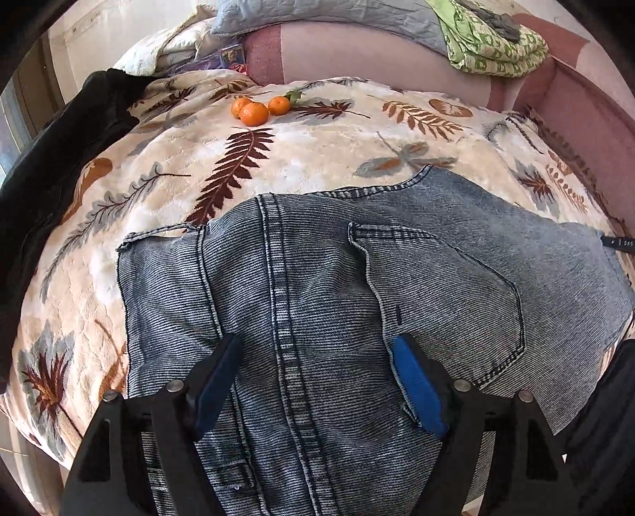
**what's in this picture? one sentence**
Wide-angle view of a two-fingered gripper over a dark grey denim garment lying on a leaf-print cover, with small orange fruits and other fabrics behind it.

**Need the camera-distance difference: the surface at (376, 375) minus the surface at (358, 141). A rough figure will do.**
-16 cm

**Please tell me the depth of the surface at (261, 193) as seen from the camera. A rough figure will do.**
21 cm

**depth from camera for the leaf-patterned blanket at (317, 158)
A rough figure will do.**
24 cm

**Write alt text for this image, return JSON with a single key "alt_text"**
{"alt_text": "Black gripper with blue pads over grey denim on a leaf-print cover, with small orange fruits behind"}

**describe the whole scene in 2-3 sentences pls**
A gripper with two black arms and blue pads is over a piece of dark grey denim with a pocket, spread on a cream cover printed with brown and grey leaves. A few small orange fruits, one with a green leaf, sit on the cover beyond the denim. Behind are a pinkish padded backrest, a grey bundle of fabric and a green patterned cloth, with black fabric at the left.

